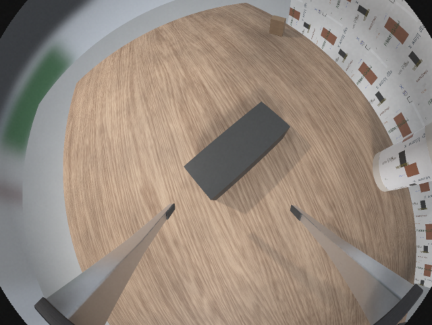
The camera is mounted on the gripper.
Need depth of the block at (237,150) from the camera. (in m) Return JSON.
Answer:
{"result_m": 0.152}
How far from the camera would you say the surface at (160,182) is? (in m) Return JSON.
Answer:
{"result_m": 0.190}
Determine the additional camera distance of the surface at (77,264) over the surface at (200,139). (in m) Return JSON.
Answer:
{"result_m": 0.714}
